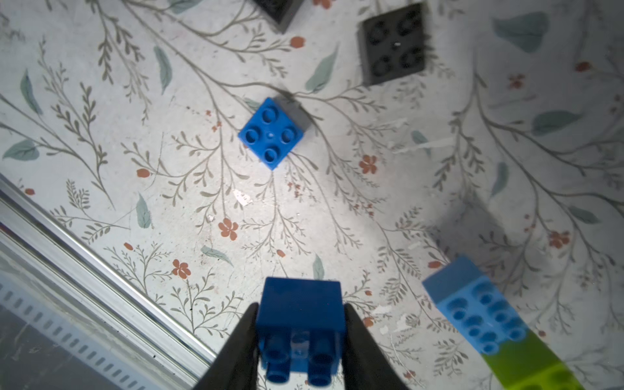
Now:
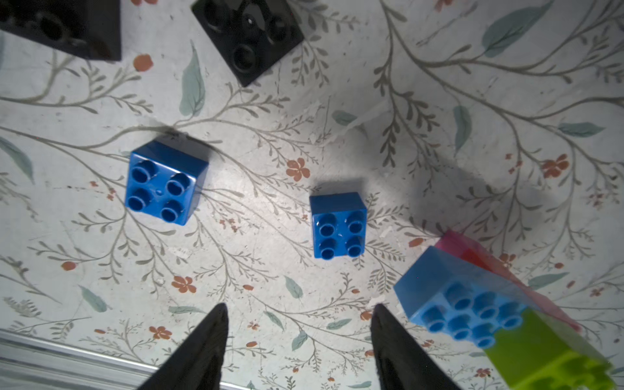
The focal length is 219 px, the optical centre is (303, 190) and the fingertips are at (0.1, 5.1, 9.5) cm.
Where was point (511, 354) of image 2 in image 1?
[510, 361]
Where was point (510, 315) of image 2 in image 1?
[515, 326]
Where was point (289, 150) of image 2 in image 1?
[369, 146]
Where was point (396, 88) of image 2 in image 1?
[463, 131]
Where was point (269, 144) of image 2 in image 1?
[356, 136]
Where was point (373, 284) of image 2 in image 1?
[386, 292]
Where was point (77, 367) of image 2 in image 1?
[82, 276]
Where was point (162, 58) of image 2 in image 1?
[312, 44]
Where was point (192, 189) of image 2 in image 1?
[292, 145]
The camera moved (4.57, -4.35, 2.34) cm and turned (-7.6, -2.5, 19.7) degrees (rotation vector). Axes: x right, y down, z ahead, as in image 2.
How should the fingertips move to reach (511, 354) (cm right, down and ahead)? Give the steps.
In image 1: (510, 361)
Lens distortion: small
Corrected for the turn = (510, 361) rotated by (7.6, 2.5, -19.7) degrees = (554, 249)
Parallax in y = 249 − 354 = -105 px
Pixels from centre = 249 − 190 = 59 px
Depth = (focal length × move down − pixels from centre × move ahead) / parallax = (219 × (-4.35) − 59 × 2.34) / (-105) = (-952.65 − 138.06) / (-105) = -1090.71 / (-105) = 10.4 cm
Right of the camera ≈ 9.9 cm
Down from the camera ≈ 7.3 cm
Offset = (right, down, depth) − fingertips = (9.9, 7.3, 10.4) − (0.1, 5.1, 9.5) = (9.8, 2.2, 0.9) cm
Would the fingertips close on that exact spot? no
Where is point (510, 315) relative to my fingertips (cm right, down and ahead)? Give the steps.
In image 1: (515, 326)
Lens distortion: small
Corrected for the turn = (515, 326) rotated by (7.6, 2.5, -19.7) degrees = (552, 216)
Parallax in y = 216 − 315 = -99 px
Pixels from centre = 216 − 190 = 26 px
Depth = (focal length × move down − pixels from centre × move ahead) / parallax = (219 × (-4.35) − 26 × 2.34) / (-99) = (-952.65 − 60.84) / (-99) = -1013.49 / (-99) = 10.2 cm
Right of the camera ≈ 9.7 cm
Down from the camera ≈ 5.4 cm
Offset = (right, down, depth) − fingertips = (9.7, 5.4, 10.2) − (0.1, 5.1, 9.5) = (9.6, 0.3, 0.7) cm
Would the fingertips close on that exact spot? no
